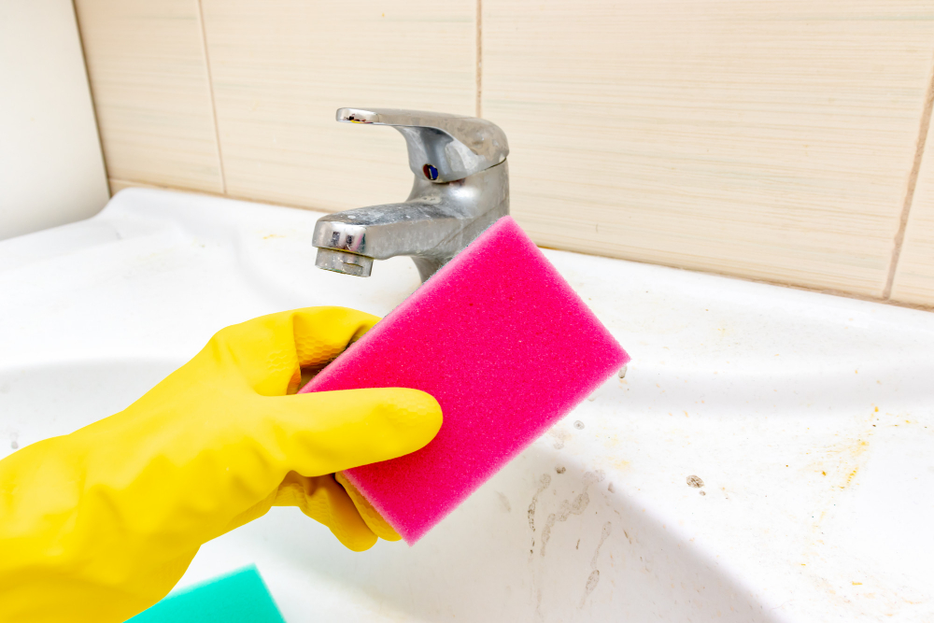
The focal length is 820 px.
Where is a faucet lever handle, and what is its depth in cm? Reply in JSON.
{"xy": [438, 140], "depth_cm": 37.8}
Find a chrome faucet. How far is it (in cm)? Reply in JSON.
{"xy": [432, 198], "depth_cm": 39.2}
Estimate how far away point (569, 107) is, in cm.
45.0
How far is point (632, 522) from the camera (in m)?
0.32
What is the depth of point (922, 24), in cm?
36.1
